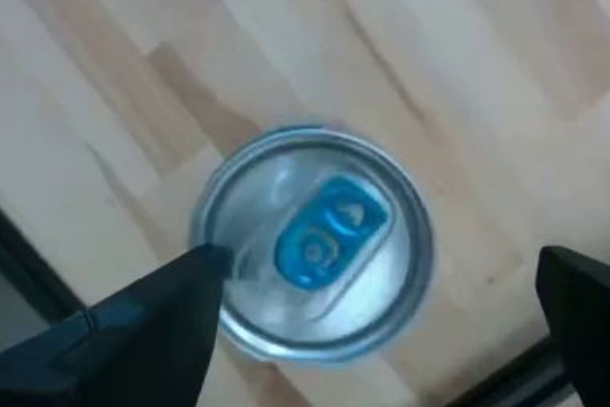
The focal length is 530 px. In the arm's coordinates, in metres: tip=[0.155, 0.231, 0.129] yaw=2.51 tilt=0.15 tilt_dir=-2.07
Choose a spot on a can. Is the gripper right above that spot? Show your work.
Can: at (311, 205)
Going straight down, the gripper lands at: (371, 163)
Error right in the picture ≈ -0.029 m
Error up in the picture ≈ -0.020 m
Picture right, in the arm's axes = (cos(yaw), sin(yaw)) = (cos(2.51), sin(2.51)) = (-0.807, 0.590)
Picture up, in the arm's axes = (-sin(yaw), cos(yaw)) = (-0.590, -0.807)
Move = error right × picture right + error up × picture up = -0.029 × (-0.807, 0.590) + (-0.020) × (-0.590, -0.807) = (0.035, -0.001) m
Goal = tip + move = (0.155, 0.231) + (0.035, -0.001) = (0.190, 0.230) m
Distance to move = √(0.035² + (-0.001)²) = 0.035 m
Lined up (within 0.02 m)? 0.035 ≥ 0.02, so no
